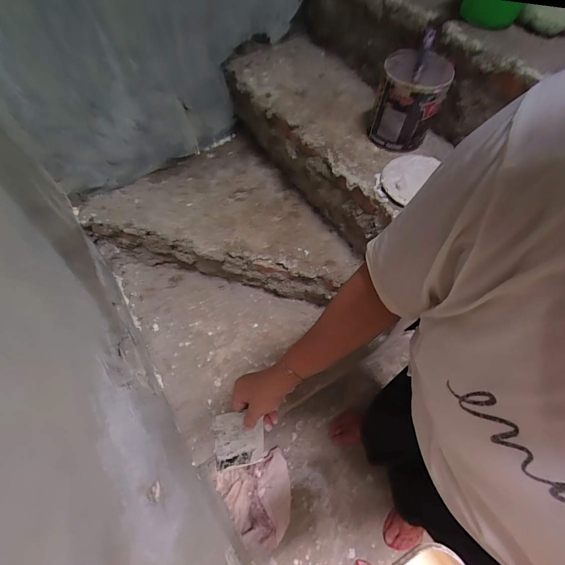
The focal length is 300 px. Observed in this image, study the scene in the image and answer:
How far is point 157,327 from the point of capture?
935mm

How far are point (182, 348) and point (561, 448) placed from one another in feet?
2.859

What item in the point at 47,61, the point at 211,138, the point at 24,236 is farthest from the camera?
the point at 211,138

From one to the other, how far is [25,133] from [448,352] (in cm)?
96.0

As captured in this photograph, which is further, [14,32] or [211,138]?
[211,138]

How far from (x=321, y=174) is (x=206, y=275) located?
487mm

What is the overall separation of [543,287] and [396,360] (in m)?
1.005

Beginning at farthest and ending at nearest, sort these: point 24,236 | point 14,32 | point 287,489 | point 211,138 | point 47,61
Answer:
1. point 211,138
2. point 287,489
3. point 47,61
4. point 14,32
5. point 24,236

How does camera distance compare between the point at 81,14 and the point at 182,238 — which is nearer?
the point at 81,14

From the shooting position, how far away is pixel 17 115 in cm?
67.8

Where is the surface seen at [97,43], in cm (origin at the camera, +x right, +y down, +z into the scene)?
(-39.8, -51.5, 65.0)

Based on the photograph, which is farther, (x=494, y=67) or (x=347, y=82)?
(x=347, y=82)

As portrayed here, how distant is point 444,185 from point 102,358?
614 millimetres

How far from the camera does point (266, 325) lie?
3.113 ft

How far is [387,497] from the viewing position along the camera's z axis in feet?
3.047

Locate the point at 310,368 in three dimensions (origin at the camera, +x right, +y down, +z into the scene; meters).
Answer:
(0.039, 0.122, 0.427)

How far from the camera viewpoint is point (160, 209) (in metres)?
0.903

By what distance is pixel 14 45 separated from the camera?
23.70 inches

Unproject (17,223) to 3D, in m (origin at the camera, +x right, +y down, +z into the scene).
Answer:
(-0.452, -0.101, 0.514)

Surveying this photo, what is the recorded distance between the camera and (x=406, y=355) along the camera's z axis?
1112mm

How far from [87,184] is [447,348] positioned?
989mm

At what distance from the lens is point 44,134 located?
73.2 centimetres

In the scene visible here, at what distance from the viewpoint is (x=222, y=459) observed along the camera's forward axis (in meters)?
0.472
